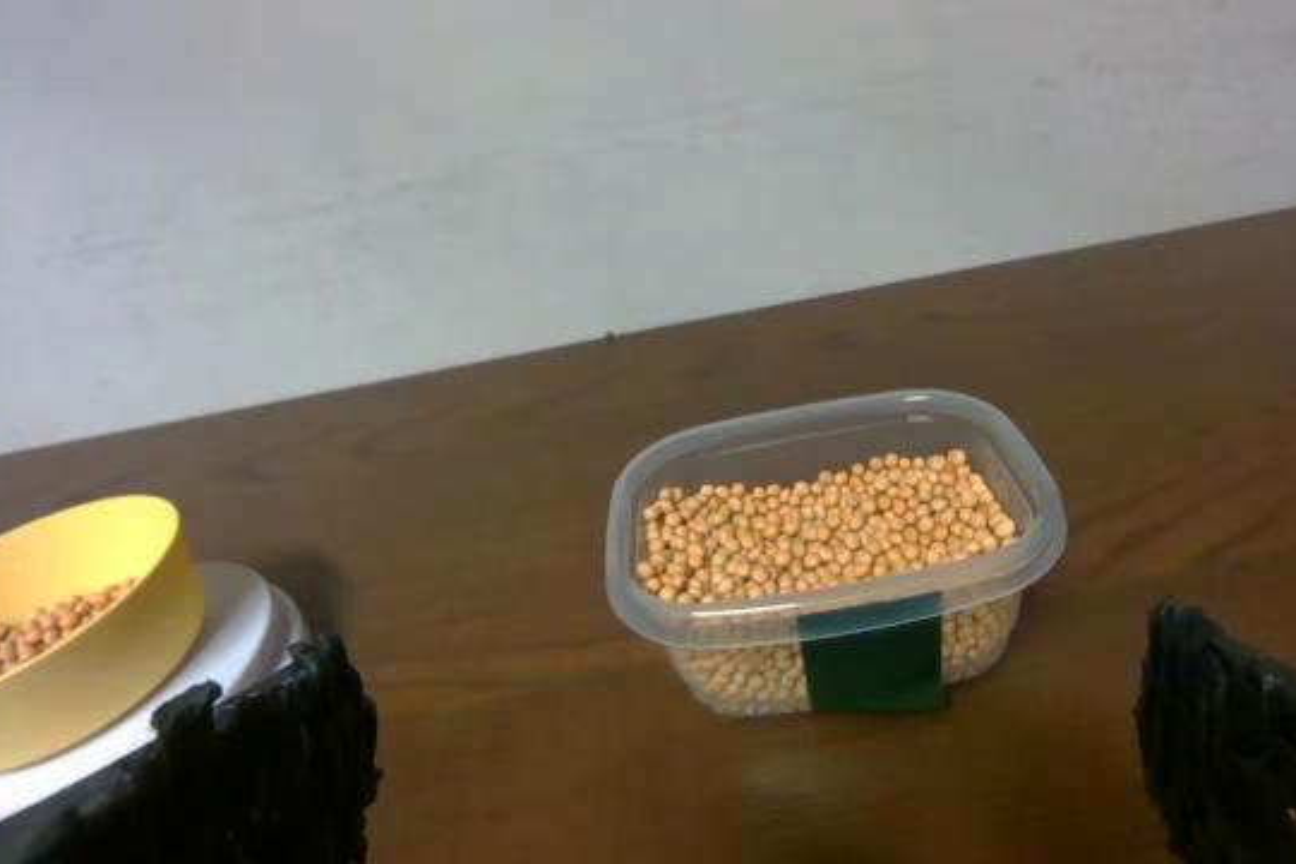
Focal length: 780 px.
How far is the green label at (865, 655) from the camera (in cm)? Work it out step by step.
Actual span: about 4.6 cm
Opposite edges: (806, 659), (940, 652)
Span in the image = sqrt((940 - 806)^2 + (659 - 652)^2) = 134 px
Distance = focal length * actual span / span in the image = 780 * 4.6 / 134 = 26.8 cm
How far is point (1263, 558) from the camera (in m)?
0.320
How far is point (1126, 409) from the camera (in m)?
0.426
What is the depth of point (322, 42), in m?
0.497
